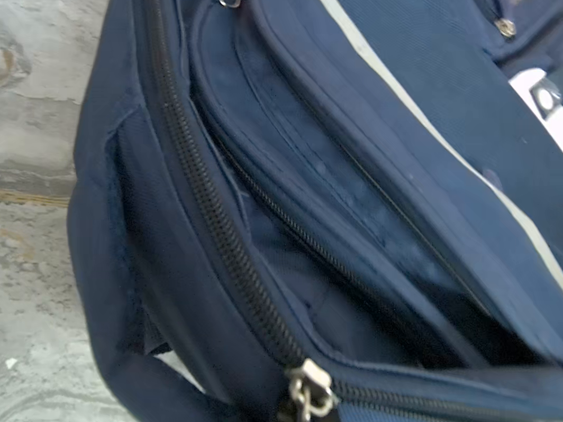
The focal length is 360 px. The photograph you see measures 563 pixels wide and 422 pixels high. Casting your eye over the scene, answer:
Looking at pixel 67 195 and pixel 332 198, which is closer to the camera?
pixel 332 198

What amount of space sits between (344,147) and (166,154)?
0.216 ft

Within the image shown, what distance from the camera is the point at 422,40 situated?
19.6 cm

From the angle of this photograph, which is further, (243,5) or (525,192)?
(525,192)

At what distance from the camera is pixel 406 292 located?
0.429 feet

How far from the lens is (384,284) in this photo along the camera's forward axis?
0.131 metres

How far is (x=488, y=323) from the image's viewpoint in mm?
138

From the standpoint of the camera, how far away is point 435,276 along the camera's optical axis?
13.9 cm

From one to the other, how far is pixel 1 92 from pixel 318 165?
0.470ft

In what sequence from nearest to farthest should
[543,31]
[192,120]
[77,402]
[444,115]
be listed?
[192,120] → [77,402] → [444,115] → [543,31]

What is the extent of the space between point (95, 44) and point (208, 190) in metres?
0.127

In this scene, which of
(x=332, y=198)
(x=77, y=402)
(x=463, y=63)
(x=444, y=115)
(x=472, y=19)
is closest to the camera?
(x=332, y=198)

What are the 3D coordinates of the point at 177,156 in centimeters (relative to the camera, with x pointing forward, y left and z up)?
(10.9, 3.1, 1.5)

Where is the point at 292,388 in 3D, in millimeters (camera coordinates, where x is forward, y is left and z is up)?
(87, -3, -40)

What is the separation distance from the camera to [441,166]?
15.2cm

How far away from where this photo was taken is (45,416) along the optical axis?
154 mm

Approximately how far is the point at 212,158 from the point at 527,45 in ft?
0.901

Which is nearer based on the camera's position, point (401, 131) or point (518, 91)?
point (401, 131)

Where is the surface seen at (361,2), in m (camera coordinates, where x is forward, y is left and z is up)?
(0.178, -0.041, 0.099)

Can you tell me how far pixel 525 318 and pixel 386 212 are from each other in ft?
0.232

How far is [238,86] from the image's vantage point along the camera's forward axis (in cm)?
14.0

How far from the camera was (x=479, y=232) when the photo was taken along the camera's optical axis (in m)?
0.146
